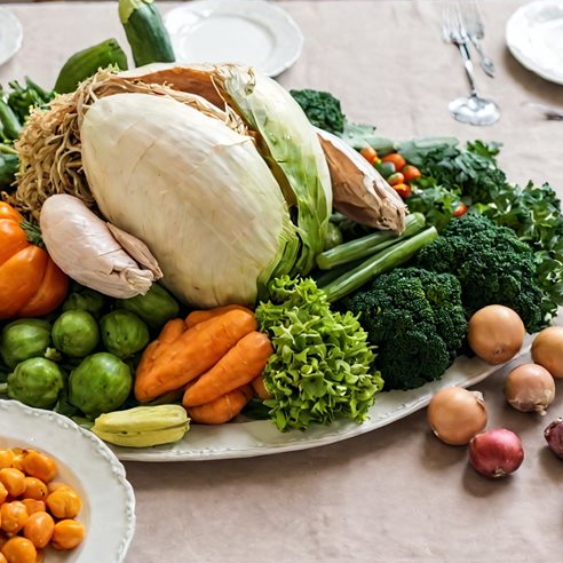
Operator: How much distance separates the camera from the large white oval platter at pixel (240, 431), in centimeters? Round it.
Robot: 182 centimeters
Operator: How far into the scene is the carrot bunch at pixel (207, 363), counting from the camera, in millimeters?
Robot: 1841 millimeters
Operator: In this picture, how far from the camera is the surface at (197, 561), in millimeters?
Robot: 1711 millimeters
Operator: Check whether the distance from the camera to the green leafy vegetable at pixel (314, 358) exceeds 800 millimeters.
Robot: Yes
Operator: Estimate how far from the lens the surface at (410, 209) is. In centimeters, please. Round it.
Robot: 205 centimeters
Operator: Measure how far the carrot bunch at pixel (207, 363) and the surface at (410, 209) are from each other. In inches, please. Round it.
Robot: 16 inches
